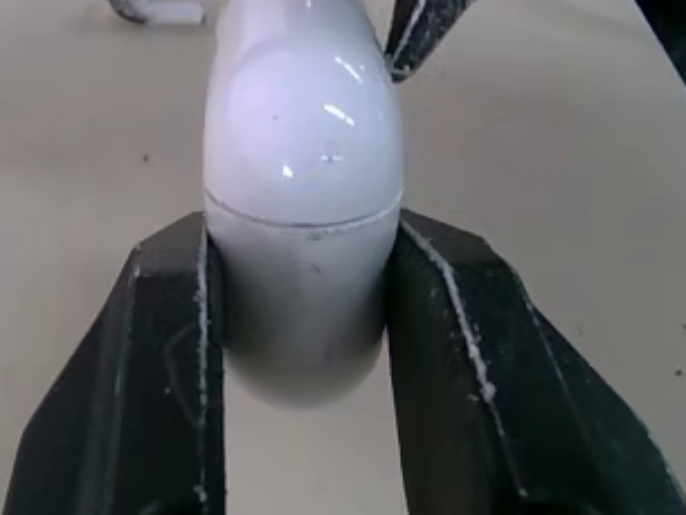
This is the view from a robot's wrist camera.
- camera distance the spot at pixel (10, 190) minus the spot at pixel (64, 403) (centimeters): 11
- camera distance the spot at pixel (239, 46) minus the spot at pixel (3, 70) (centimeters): -12
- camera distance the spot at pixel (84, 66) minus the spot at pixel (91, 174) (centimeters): 3
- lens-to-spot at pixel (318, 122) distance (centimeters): 8
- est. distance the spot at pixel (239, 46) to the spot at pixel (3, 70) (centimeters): 14
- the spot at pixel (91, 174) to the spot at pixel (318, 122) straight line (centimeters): 12
